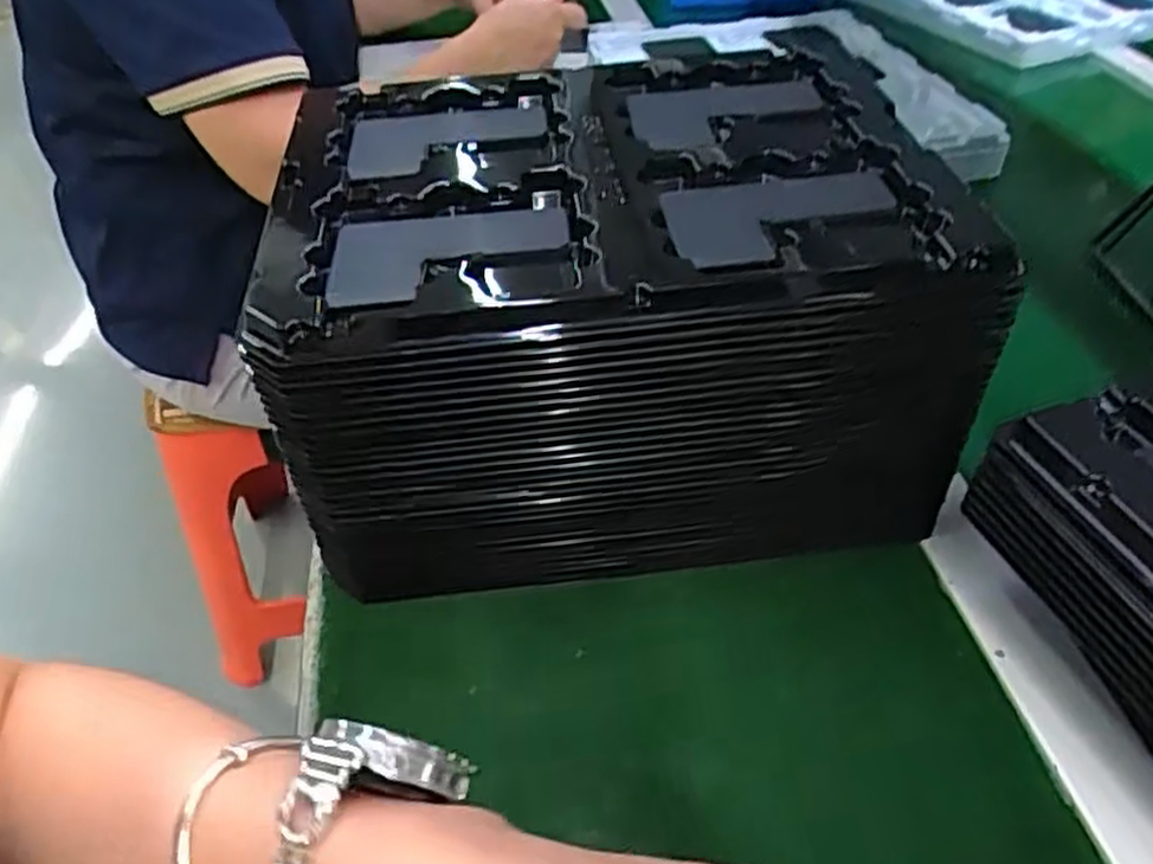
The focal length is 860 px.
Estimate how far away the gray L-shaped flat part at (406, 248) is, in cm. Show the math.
Endpoints: (330, 267), (570, 239)
Physical span: about 9.8 cm
Span in the image = sqrt((570 - 330)^2 + (267 - 239)^2) = 242 px
Distance from the camera = focal length * physical span / span in the image = 860 * 9.8 / 242 = 34.8 cm
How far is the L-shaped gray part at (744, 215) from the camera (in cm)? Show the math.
Endpoints: (668, 233), (895, 206)
Physical span: about 9.3 cm
Span in the image = sqrt((895 - 668)^2 + (233 - 206)^2) = 229 px
Distance from the camera = focal length * physical span / span in the image = 860 * 9.3 / 229 = 34.9 cm
